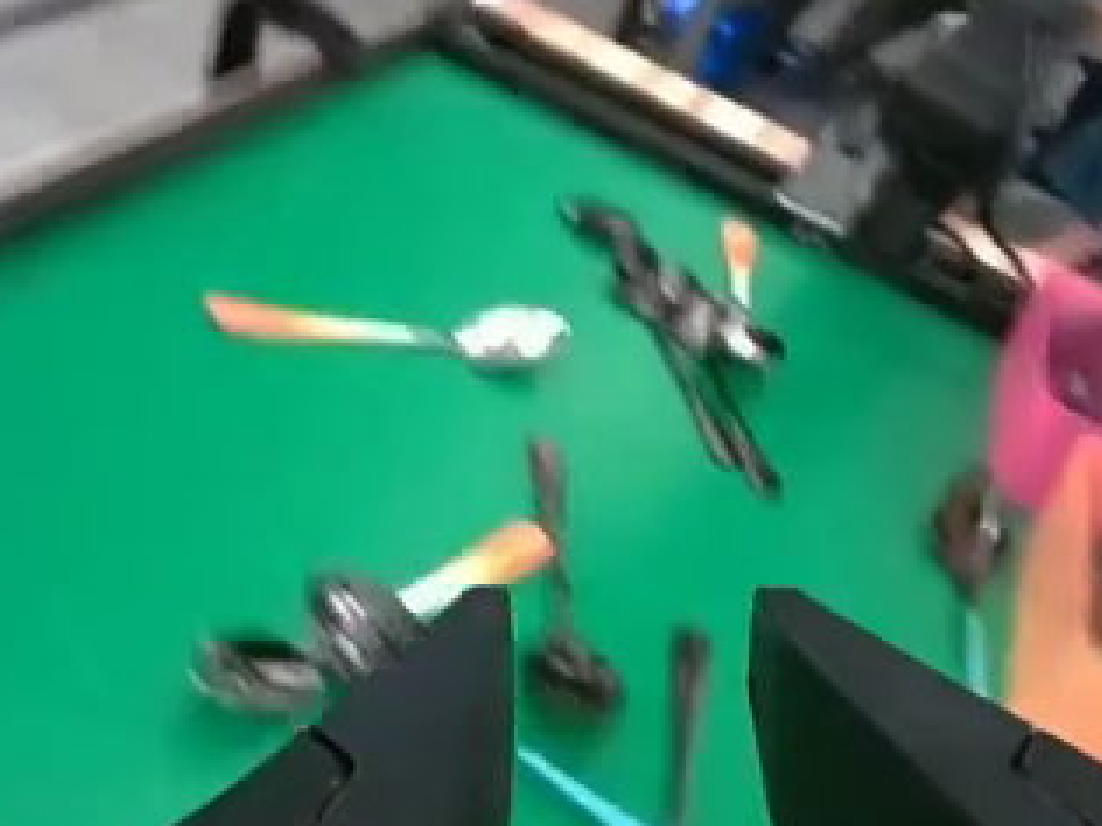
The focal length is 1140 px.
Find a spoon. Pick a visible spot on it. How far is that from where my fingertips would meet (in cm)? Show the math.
Where the fingertips would meet: pixel (634, 639), depth ≈ 11.0 cm
Spoon: pixel (512, 337), depth ≈ 56.4 cm
Forward = object depth - fingertip depth = 56.4 - 11.0 = 45.4 cm
Right of the fingertips ≈ -1.9 cm
Down from the fingertips ≈ -7.0 cm
Straight-line distance = √(forward² + right² + down²) = √(45.4² + (-1.9)² + (-7.0)²) = 46.0 cm
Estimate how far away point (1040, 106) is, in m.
0.686
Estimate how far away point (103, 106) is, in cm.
214.5
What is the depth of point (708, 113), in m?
0.875
